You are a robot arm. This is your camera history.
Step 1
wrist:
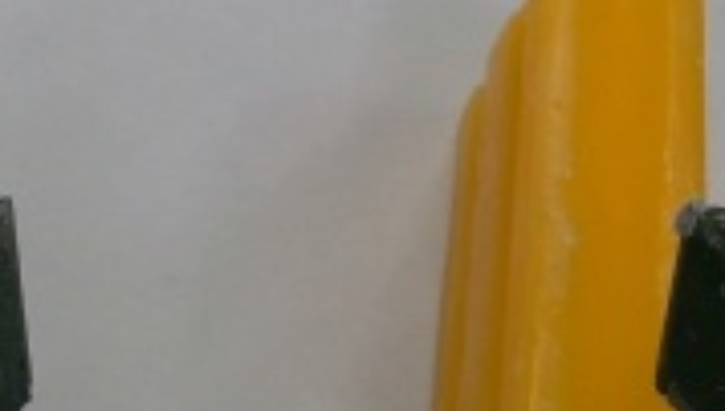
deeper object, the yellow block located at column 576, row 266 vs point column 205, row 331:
Point column 205, row 331
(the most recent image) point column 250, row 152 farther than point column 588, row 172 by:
7.2 centimeters
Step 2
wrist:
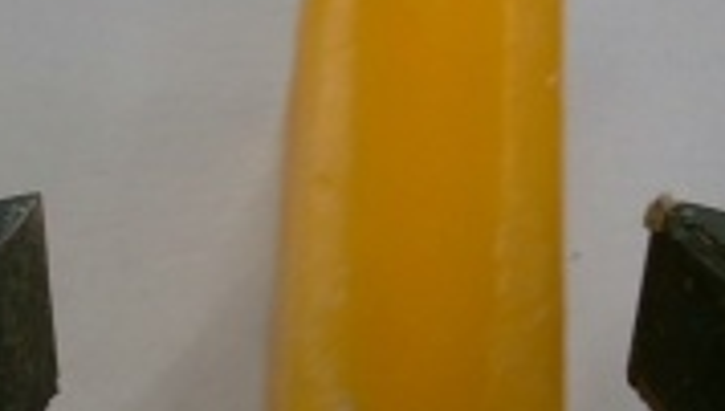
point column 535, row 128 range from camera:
9.7 centimeters
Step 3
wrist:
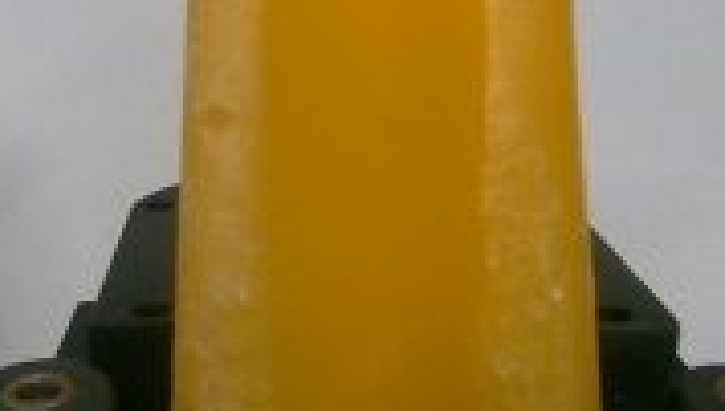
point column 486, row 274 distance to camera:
7.4 centimeters
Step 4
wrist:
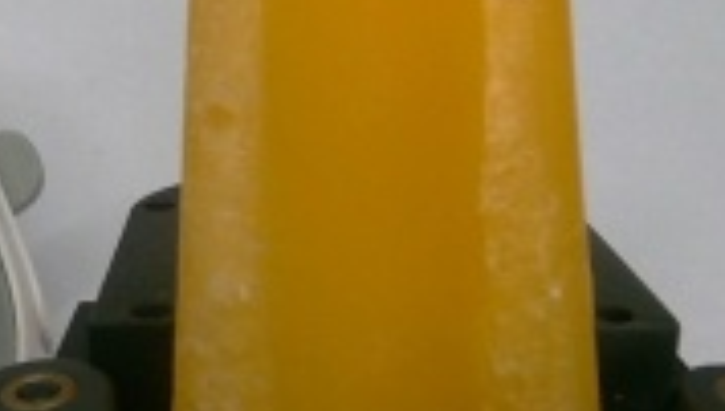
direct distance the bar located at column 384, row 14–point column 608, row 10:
21.3 centimeters
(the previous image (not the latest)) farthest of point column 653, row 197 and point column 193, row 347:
Point column 653, row 197
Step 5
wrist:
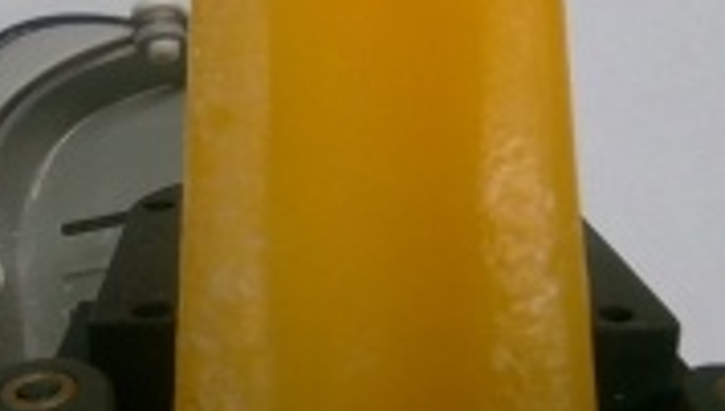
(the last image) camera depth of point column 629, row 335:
8.3 centimeters
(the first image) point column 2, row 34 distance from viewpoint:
22.0 centimeters
